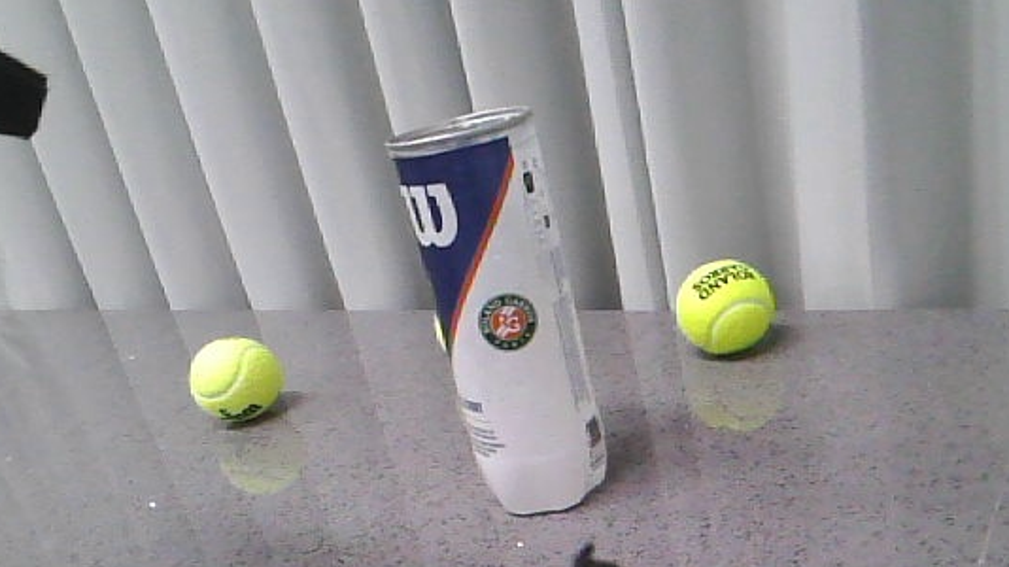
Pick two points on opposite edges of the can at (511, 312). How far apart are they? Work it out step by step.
Physical span ≈ 6.9 cm
Edge pixels: (441, 332), (574, 295)
Span in the image = √((574 - 441)² + (332 - 295)²) = 138 px
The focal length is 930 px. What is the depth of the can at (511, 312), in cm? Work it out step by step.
Depth = focal length × physical span / span in the image = 930 × 6.9 / 138 = 46.5 cm
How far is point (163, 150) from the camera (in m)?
1.03
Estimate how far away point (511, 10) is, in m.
0.74
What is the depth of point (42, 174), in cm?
112.8
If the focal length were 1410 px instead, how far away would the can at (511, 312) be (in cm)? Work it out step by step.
Depth = focal length × physical span / span in the image = 1410 × 6.9 / 138 = 70.5 cm
